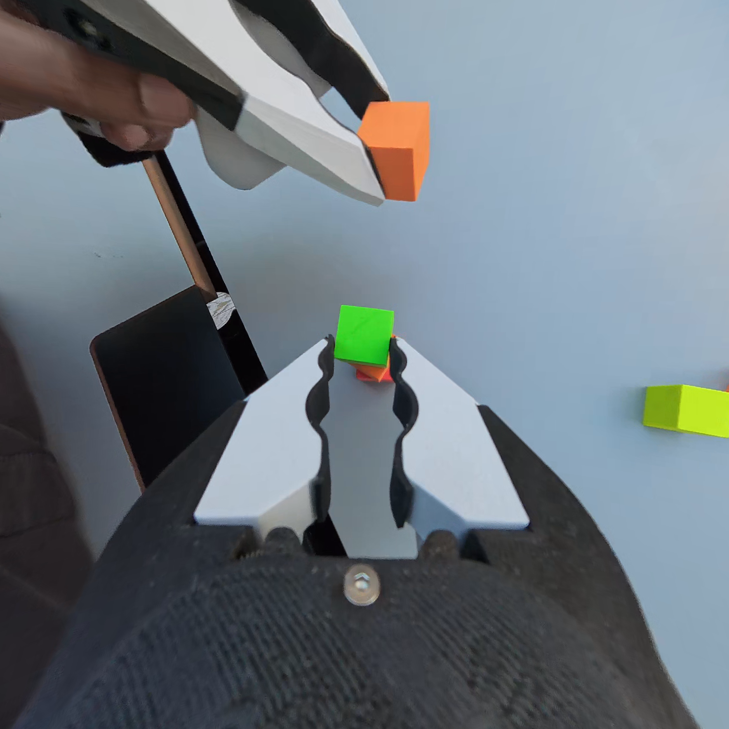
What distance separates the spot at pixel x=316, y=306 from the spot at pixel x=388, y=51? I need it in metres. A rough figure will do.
I'd say 0.21 m.
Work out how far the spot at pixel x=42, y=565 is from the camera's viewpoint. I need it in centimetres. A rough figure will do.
It's about 19 cm away.
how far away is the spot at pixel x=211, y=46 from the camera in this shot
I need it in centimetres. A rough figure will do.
About 9 cm from the camera.
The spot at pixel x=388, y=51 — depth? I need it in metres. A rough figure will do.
Close to 0.25 m.
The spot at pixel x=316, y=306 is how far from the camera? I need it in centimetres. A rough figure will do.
About 23 cm from the camera.
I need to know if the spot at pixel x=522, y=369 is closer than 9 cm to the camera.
No.
